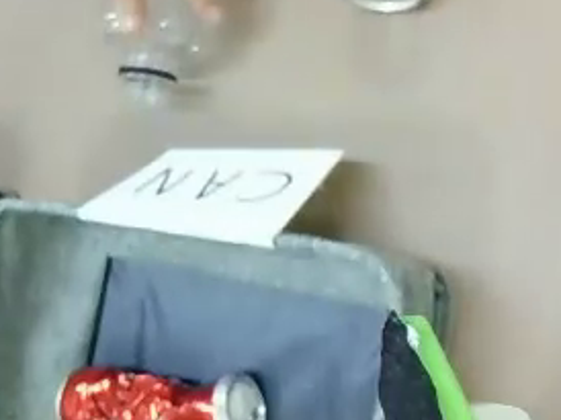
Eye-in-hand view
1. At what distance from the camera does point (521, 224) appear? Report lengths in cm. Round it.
Looks like 41 centimeters.
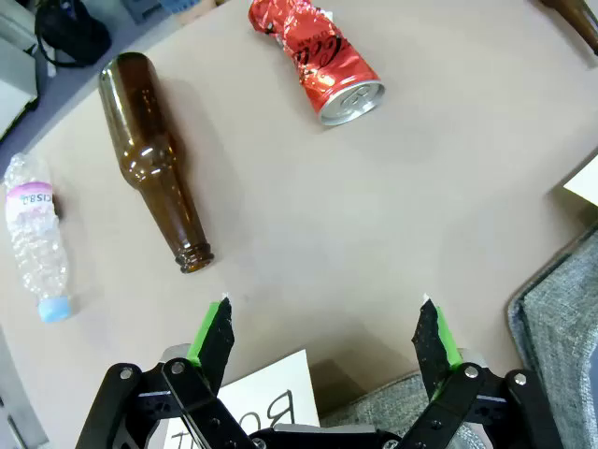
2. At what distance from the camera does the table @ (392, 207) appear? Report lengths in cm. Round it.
Looks like 24 centimeters.
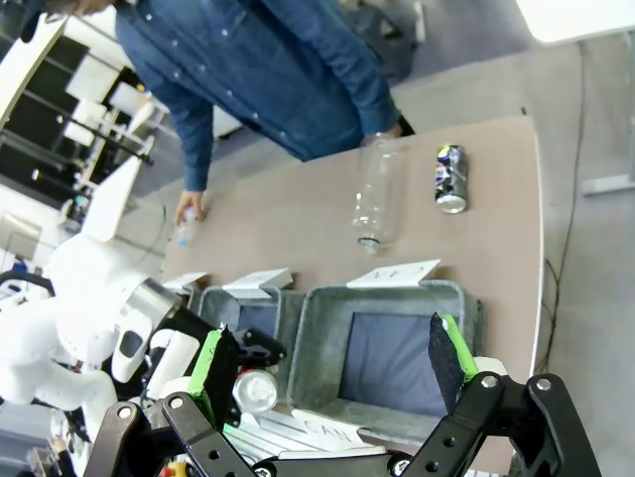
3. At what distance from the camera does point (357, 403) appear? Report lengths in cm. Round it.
Looks like 59 centimeters.
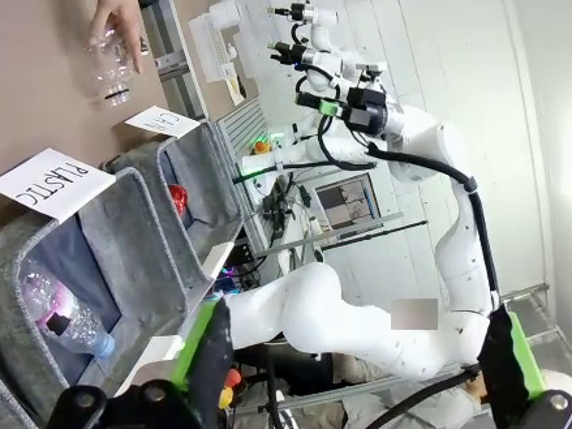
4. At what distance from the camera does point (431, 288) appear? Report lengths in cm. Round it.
Looks like 384 centimeters.
